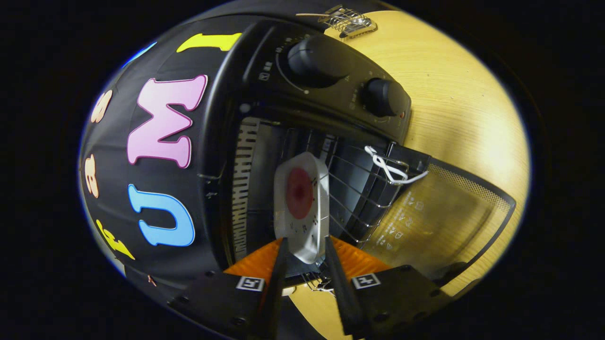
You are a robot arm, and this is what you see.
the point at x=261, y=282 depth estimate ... 2.4 inches
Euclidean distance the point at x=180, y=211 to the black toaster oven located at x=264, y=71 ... 24.0 inches
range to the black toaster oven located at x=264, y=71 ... 2.3 inches
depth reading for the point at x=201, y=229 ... 18.5 inches
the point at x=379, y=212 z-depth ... 5.9 inches
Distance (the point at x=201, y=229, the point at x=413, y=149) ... 26.5 inches
